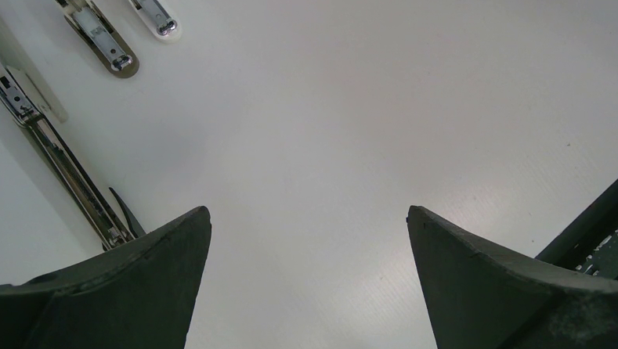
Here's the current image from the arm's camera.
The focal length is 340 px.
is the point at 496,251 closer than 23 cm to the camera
Yes
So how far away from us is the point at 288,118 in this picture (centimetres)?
33.2 cm
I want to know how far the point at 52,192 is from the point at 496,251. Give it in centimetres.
34.2 cm
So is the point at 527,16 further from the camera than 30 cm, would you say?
Yes
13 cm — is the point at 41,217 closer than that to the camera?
No
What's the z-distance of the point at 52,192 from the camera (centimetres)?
29.4 cm
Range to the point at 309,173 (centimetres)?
33.0 cm
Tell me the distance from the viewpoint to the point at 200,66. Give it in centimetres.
32.3 cm
